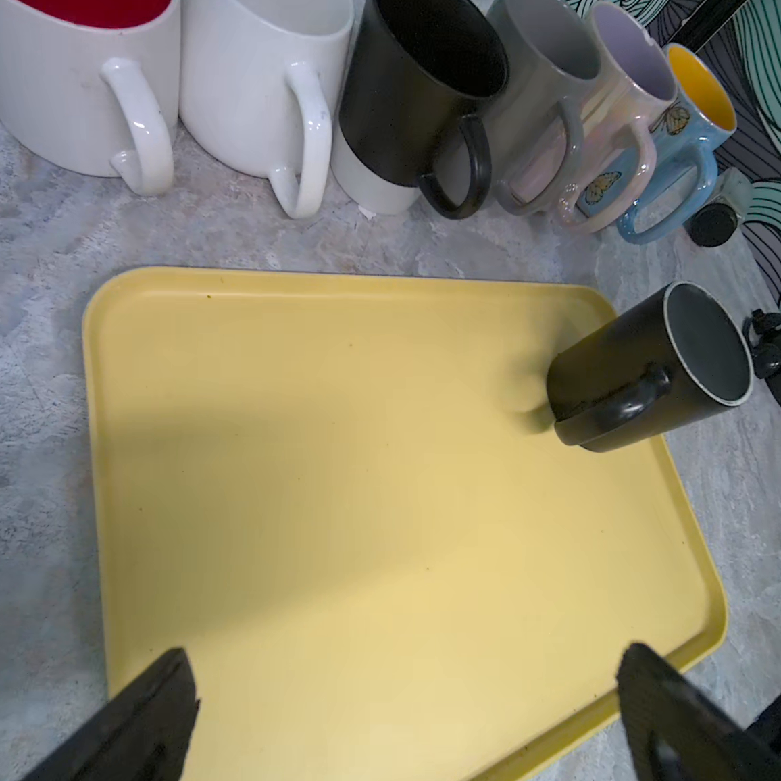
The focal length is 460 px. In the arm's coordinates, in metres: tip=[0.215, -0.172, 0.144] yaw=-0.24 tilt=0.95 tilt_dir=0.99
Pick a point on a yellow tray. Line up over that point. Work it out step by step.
Yellow tray: at (407, 572)
Going straight down, the gripper lands at: (274, 641)
Error right in the picture ≈ 0.067 m
Error up in the picture ≈ 0.029 m
Picture right, in the arm's axes = (cos(yaw), sin(yaw)) = (cos(-0.24), sin(-0.24)) = (0.971, -0.238)
Picture up, in the arm's axes = (-sin(yaw), cos(yaw)) = (0.238, 0.971)
Move = error right · picture right + error up · picture up = 0.067 · (0.971, -0.238) + 0.029 · (0.238, 0.971) = (0.072, 0.012) m
New position = tip + move = (0.215, -0.172) + (0.072, 0.012) = (0.287, -0.160) m
Length of the move = √(0.072² + 0.012²) = 0.073 m
Lined up before the move (within 0.02 m)? 0.073 ≥ 0.02, so no
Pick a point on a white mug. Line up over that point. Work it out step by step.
White mug: at (82, 85)
Going straight down, the gripper lands at: (274, 641)
Error right in the picture ≈ -0.112 m
Error up in the picture ≈ 0.202 m
Picture right, in the arm's axes = (cos(yaw), sin(yaw)) = (cos(-0.24), sin(-0.24)) = (0.971, -0.238)
Picture up, in the arm's axes = (-sin(yaw), cos(yaw)) = (0.238, 0.971)
Move = error right · picture right + error up · picture up = -0.112 · (0.971, -0.238) + 0.202 · (0.238, 0.971) = (-0.061, 0.223) m
New position = tip + move = (0.215, -0.172) + (-0.061, 0.223) = (0.154, 0.051) m
Length of the move = √((-0.061)² + 0.223²) = 0.231 m
Lined up before the move (within 0.02 m)? 0.231 ≥ 0.02, so no
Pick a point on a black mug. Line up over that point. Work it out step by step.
Black mug: at (659, 372)
Going straight down, the gripper lands at: (274, 641)
Error right in the picture ≈ 0.187 m
Error up in the picture ≈ 0.127 m
Picture right, in the arm's axes = (cos(yaw), sin(yaw)) = (cos(-0.24), sin(-0.24)) = (0.971, -0.238)
Picture up, in the arm's axes = (-sin(yaw), cos(yaw)) = (0.238, 0.971)
Move = error right · picture right + error up · picture up = 0.187 · (0.971, -0.238) + 0.127 · (0.238, 0.971) = (0.212, 0.079) m
New position = tip + move = (0.215, -0.172) + (0.212, 0.079) = (0.427, -0.093) m
Length of the move = √(0.212² + 0.079²) = 0.226 m
Lined up before the move (within 0.02 m)? 0.226 ≥ 0.02, so no
